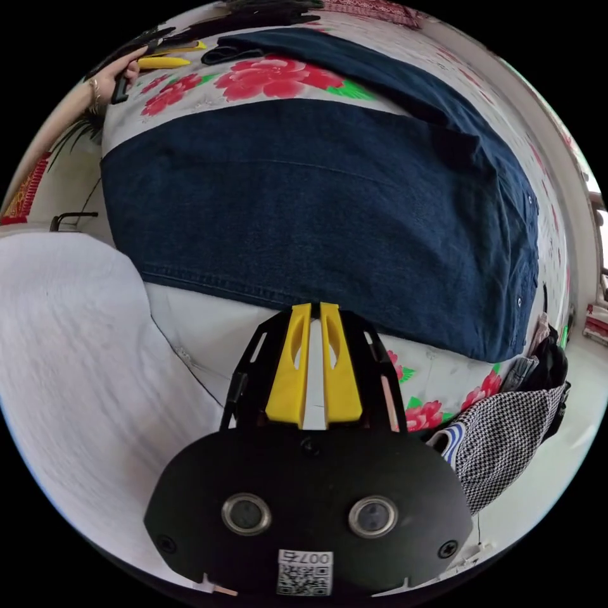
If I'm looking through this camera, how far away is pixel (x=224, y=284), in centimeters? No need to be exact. Around 20 cm.
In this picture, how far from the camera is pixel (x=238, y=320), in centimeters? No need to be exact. Maybe 22 cm.
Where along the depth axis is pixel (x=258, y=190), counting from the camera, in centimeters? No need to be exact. Pixel (x=258, y=190) sits about 18 cm away.
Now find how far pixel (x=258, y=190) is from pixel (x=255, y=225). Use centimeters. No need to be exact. I'd say 5 cm.
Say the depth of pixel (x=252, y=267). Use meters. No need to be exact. Somewhere near 0.20 m.
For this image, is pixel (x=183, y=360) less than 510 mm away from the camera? yes
